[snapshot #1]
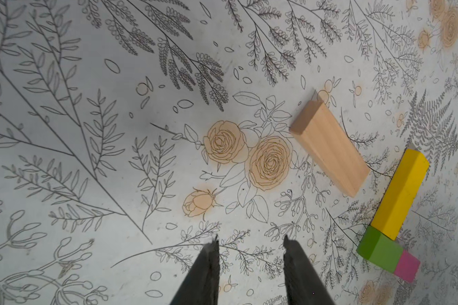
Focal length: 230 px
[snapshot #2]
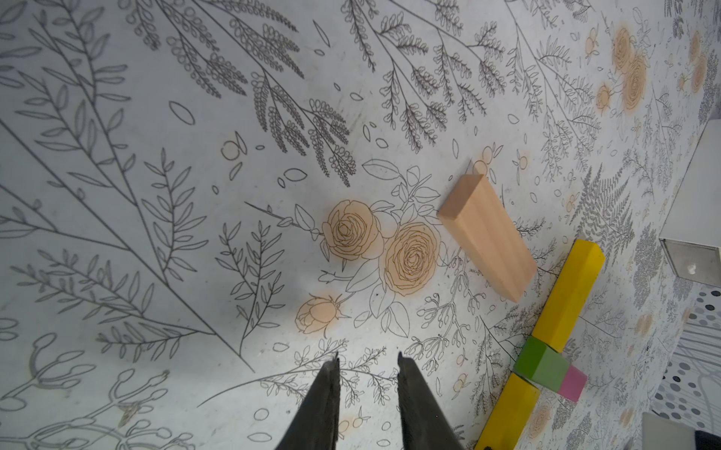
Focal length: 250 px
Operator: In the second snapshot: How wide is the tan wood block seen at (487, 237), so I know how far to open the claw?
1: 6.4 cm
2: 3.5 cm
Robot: 2: 3.5 cm
